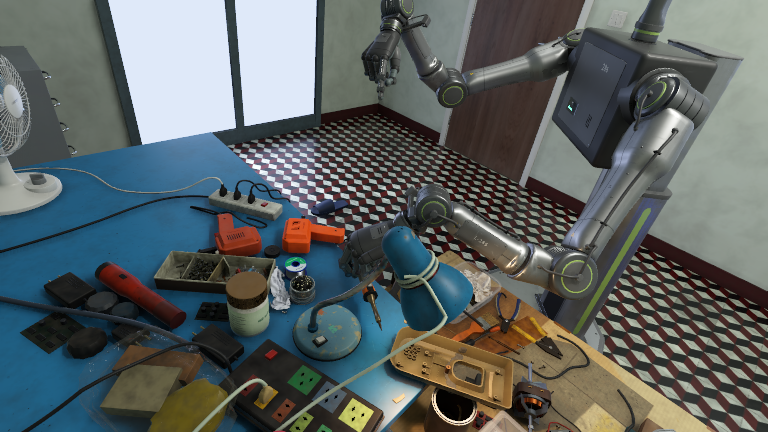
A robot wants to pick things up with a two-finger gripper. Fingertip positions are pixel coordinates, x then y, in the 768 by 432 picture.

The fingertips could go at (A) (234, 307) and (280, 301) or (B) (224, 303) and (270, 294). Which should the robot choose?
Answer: B

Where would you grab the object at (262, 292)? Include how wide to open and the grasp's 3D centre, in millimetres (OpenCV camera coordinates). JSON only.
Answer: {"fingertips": [[223, 299], [270, 292]], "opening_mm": 90, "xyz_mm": [-272, 160, 796]}

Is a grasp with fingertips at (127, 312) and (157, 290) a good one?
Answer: Yes

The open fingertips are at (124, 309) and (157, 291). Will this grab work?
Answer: Yes

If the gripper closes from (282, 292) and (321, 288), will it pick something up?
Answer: Yes

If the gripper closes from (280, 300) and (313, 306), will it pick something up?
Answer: No

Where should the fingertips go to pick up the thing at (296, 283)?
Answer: [[287, 290], [317, 289]]

